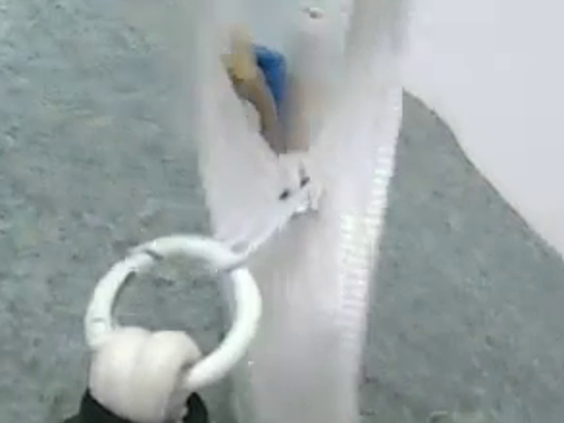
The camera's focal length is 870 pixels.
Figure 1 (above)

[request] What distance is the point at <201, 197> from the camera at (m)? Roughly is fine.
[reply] That's 0.39 m.
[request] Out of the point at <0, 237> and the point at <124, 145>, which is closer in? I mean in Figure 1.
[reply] The closer one is the point at <0, 237>.
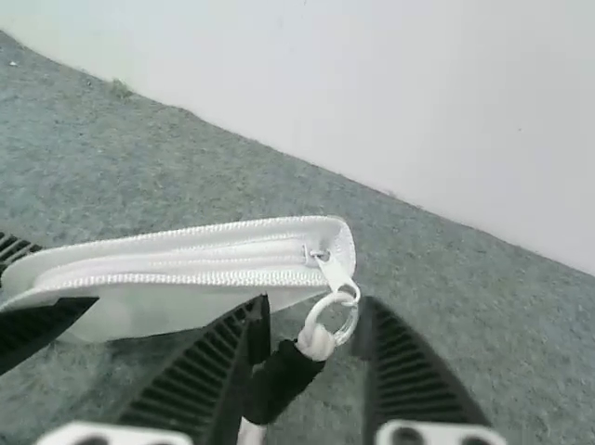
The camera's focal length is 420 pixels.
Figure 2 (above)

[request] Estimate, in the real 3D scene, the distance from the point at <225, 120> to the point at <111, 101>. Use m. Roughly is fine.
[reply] It comes to 0.16 m.
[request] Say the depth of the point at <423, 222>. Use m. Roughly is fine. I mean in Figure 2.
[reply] It's 0.51 m away.
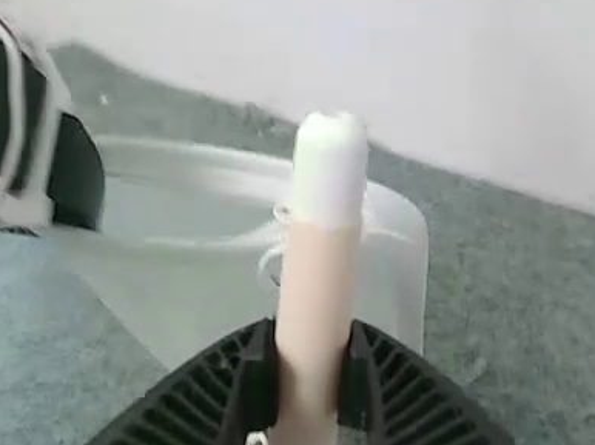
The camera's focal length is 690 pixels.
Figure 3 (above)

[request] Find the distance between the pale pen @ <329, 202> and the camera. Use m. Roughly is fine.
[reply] I'd estimate 0.12 m.
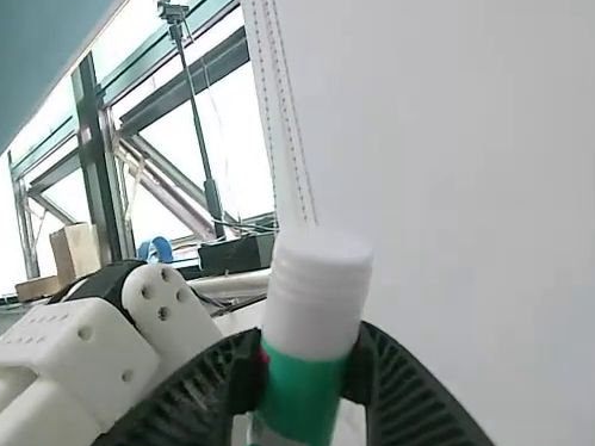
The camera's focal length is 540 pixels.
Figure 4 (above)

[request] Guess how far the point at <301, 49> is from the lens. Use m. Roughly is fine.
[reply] The depth is 0.68 m.
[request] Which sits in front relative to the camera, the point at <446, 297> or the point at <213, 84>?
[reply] The point at <446, 297>, I think.
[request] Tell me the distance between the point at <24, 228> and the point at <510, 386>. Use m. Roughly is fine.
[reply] I get 2.27 m.
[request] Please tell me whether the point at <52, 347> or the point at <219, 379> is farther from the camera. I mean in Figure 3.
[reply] The point at <52, 347> is further away.
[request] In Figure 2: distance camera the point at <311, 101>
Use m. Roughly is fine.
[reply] It's 0.51 m away.
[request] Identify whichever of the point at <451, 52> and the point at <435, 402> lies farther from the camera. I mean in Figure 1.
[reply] Probably the point at <451, 52>.
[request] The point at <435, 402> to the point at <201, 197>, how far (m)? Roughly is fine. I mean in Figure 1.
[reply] Roughly 0.13 m in a straight line.
